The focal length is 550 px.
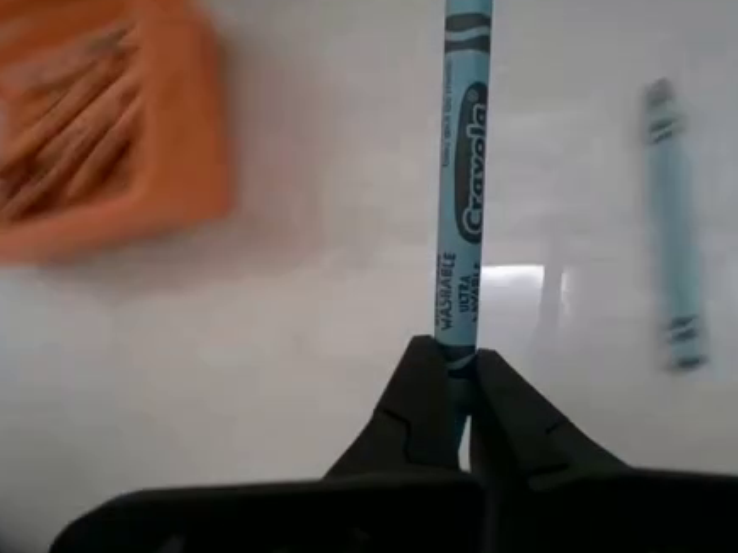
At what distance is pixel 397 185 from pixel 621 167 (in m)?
0.080

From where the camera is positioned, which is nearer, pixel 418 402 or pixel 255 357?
pixel 418 402

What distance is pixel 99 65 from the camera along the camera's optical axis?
26.7 centimetres

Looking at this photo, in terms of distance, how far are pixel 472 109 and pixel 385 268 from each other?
0.118 meters

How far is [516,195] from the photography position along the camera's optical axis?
0.192m

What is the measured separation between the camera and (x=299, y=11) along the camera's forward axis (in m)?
0.244

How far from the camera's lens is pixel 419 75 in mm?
215

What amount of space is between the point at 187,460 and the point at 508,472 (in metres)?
0.194

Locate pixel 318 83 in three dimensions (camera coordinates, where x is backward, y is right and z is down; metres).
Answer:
(-0.234, -0.021, -0.081)

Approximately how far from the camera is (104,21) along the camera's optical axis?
27.7 centimetres

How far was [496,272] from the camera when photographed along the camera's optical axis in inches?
7.53

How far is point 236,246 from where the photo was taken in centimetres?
23.8

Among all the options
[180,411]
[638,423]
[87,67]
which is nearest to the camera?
[638,423]

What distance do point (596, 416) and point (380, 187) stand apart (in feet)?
0.370

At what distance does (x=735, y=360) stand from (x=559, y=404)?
54mm

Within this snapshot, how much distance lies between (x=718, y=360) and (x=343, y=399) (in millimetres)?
126

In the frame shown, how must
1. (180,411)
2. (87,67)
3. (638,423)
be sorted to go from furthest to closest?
(87,67), (180,411), (638,423)

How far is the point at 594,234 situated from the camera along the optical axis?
0.179 meters

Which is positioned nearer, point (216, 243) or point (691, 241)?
point (691, 241)

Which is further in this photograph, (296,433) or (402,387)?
(296,433)

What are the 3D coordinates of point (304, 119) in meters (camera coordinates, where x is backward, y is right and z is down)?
(-0.234, -0.027, -0.066)

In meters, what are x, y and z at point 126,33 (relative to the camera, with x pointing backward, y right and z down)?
(-0.267, -0.114, -0.115)

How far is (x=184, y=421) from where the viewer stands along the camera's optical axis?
23.5 cm
